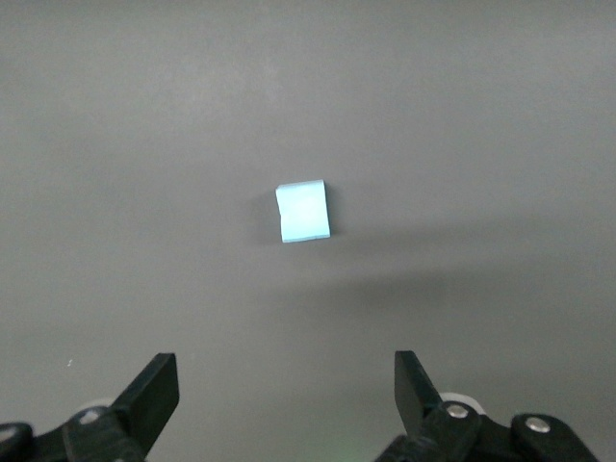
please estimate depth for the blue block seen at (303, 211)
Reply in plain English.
That's 44.6 cm.
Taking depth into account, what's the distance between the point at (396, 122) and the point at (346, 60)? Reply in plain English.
9.9 cm or so.
